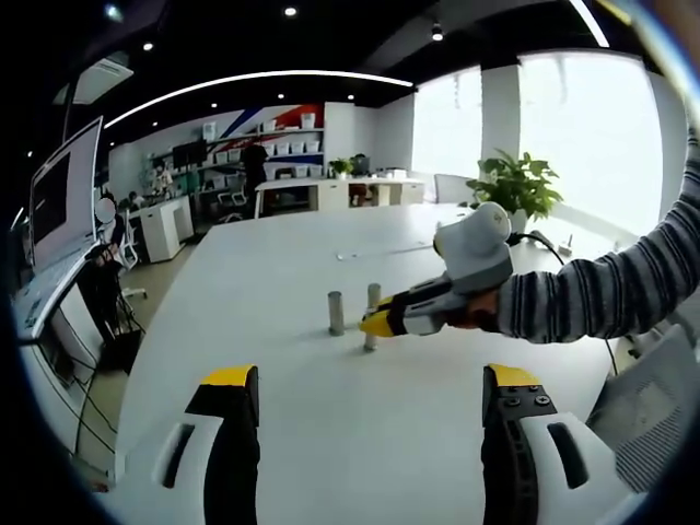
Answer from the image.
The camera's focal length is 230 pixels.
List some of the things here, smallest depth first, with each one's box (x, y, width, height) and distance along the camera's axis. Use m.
silver metal cylinder: [328, 291, 17, 46]; 0.299 m
silver metal cylinder: [364, 283, 18, 68]; 0.320 m
green potted plant: [467, 150, 96, 83]; 0.682 m
white office chair: [434, 174, 42, 31]; 1.680 m
white cabinet: [310, 180, 39, 31]; 2.837 m
green potted plant: [329, 159, 24, 20]; 3.180 m
white office chair: [217, 177, 30, 46]; 3.948 m
white storage bin: [276, 142, 14, 13]; 4.284 m
white storage bin: [301, 113, 15, 16]; 4.372 m

